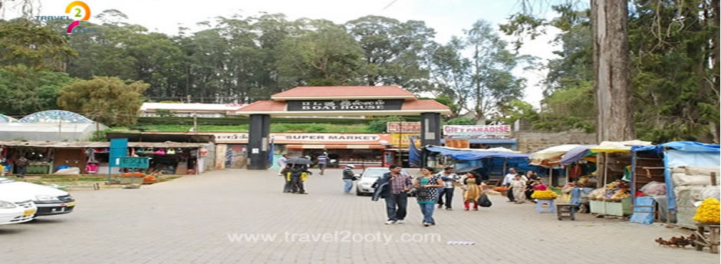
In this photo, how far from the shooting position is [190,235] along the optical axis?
10367mm

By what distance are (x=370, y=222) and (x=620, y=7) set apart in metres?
9.19

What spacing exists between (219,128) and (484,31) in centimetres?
3188

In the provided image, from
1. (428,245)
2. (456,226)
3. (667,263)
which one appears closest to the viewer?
(667,263)

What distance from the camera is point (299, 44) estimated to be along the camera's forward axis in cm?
7294

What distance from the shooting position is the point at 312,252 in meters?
8.37

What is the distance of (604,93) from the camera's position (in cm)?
1653

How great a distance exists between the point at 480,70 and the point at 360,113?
36.2 meters

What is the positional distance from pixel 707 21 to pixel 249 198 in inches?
670

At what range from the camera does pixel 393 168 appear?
499 inches

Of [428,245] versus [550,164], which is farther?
[550,164]

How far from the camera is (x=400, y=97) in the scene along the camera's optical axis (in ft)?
126

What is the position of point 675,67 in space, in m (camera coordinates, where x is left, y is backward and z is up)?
(-10.87, -20.72, 2.21)

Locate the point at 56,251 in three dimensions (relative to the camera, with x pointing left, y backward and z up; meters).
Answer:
(4.20, -8.28, -1.65)

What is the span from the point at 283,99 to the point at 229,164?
6.69 metres

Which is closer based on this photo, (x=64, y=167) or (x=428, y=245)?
(x=428, y=245)

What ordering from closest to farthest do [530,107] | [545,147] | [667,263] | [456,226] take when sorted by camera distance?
[667,263]
[456,226]
[530,107]
[545,147]

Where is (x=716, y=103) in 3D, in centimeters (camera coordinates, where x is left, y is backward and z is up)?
(-1199, -2023, 94)

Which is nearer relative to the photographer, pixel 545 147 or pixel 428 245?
pixel 428 245

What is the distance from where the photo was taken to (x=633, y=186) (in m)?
14.0

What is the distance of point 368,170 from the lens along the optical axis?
81.1 ft

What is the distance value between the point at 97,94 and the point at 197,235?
155 ft

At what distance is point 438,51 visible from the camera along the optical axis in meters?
73.9
